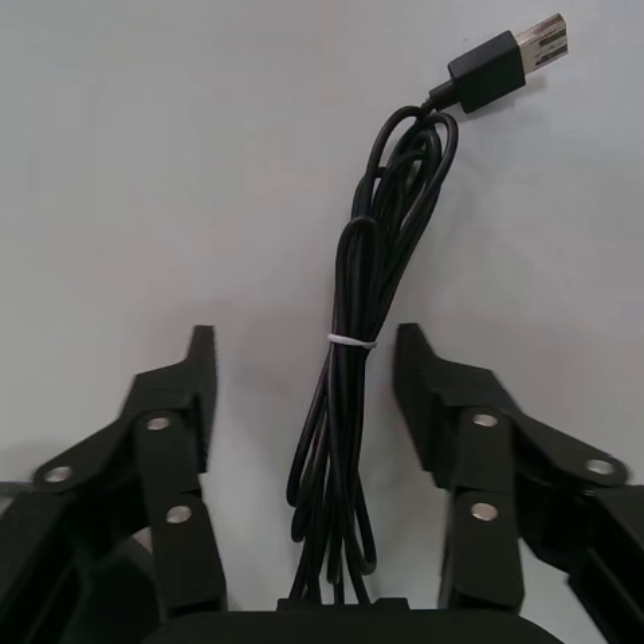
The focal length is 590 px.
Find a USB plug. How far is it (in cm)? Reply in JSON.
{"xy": [507, 62], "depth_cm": 15.8}
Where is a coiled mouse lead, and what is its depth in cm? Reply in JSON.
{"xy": [366, 295], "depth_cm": 16.2}
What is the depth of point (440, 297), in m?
0.180
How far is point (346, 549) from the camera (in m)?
0.166
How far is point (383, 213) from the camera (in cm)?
16.4
